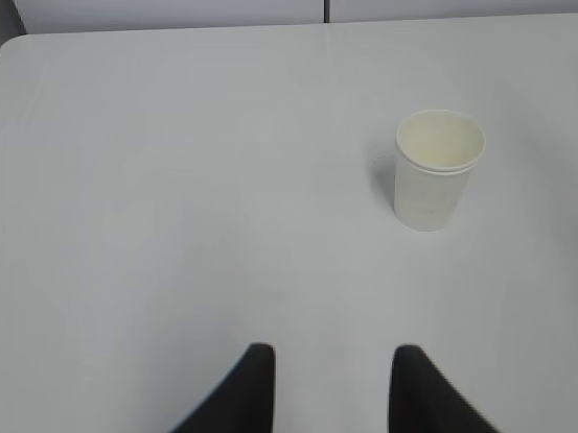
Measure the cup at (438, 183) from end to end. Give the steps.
Actual span ~ 10.0 cm
Edge pixels: (437, 228), (441, 109)
Span in pixels = sqrt((441 - 437)**2 + (228 - 109)**2) = 119 px
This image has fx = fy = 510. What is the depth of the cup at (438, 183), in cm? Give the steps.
Depth = focal length * actual span / span in pixels = 510 * 10.0 / 119 = 42.9 cm
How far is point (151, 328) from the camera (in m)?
0.385
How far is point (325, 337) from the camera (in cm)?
38.2
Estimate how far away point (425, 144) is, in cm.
44.5
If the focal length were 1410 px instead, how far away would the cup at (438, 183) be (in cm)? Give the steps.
Depth = focal length * actual span / span in pixels = 1410 * 10.0 / 119 = 118.5 cm
